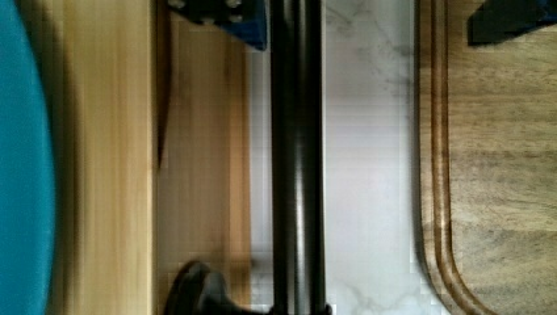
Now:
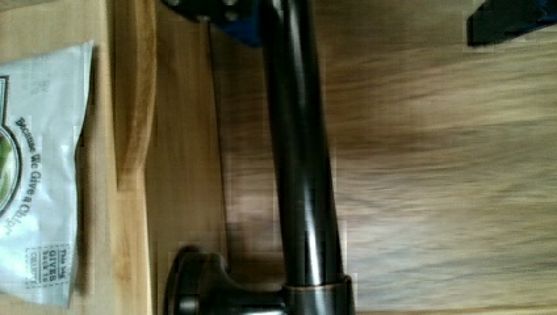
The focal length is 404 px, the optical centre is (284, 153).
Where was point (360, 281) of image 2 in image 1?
out of view
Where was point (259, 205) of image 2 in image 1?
[471, 214]
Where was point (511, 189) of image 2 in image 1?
out of view
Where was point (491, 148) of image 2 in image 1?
out of view
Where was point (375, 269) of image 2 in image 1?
out of view
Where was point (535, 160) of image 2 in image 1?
out of view
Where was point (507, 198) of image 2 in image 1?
out of view
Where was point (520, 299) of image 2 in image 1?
out of view
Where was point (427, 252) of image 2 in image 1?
out of view
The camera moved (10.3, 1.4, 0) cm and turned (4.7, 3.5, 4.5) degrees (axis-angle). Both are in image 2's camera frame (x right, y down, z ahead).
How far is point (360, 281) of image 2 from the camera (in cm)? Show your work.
Match in image 1: out of view, so can't triangulate
Depth ≈ 20.8 cm
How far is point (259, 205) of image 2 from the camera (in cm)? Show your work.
Match in image 1: (471, 214)
Lens distortion: small
With the camera's turn undone = (471, 214) rotated by (-4.7, -3.5, -4.5) degrees = (450, 232)
Shift in x = 450 − 259 = 191 px
Pixels from centre = 450 − 284 = 166 px
Depth = (focal length × move right − pixels from centre × move ahead) ÷ shift = (404 × 10.3 − 166 × 0) ÷ 191 = (4161.2 − 0) ÷ 191 = 4161.2 ÷ 191 = 21.8 cm
